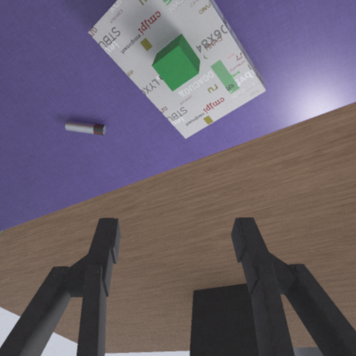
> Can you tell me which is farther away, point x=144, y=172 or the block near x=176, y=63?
point x=144, y=172
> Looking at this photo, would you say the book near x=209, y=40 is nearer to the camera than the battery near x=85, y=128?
yep
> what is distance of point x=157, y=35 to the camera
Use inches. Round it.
13 inches
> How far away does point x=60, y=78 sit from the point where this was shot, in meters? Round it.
0.42 meters
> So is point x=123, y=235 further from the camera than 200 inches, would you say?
nope
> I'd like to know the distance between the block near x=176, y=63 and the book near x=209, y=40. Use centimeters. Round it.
5 centimeters
